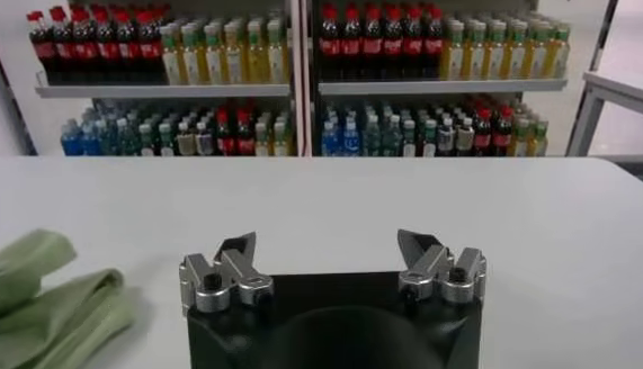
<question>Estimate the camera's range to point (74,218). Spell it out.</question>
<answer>forty-two centimetres</answer>
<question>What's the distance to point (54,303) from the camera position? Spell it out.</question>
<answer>twenty-nine centimetres</answer>
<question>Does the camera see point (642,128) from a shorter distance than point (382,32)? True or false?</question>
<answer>false</answer>
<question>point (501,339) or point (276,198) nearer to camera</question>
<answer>point (501,339)</answer>
